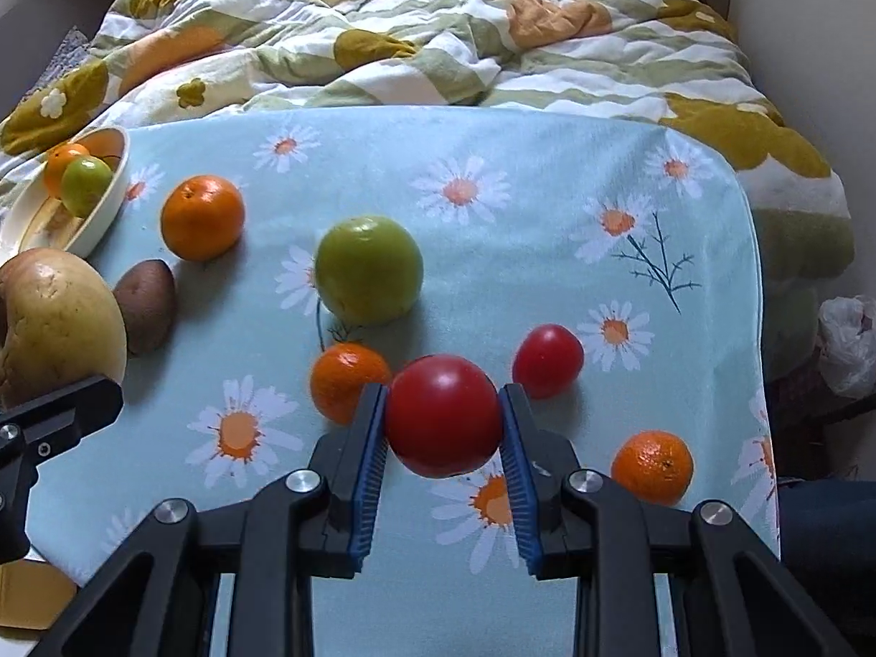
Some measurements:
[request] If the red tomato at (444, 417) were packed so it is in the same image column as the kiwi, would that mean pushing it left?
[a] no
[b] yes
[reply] [b] yes
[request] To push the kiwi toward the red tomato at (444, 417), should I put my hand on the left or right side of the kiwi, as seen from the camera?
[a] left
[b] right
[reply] [a] left
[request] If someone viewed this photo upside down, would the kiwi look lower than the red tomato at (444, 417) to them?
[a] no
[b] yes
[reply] [b] yes
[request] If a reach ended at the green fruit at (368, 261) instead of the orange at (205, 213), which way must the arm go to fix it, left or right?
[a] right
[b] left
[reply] [b] left
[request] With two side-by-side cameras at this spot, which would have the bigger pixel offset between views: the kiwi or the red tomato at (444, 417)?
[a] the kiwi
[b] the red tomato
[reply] [b] the red tomato
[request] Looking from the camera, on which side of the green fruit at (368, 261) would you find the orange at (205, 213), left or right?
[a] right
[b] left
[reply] [b] left
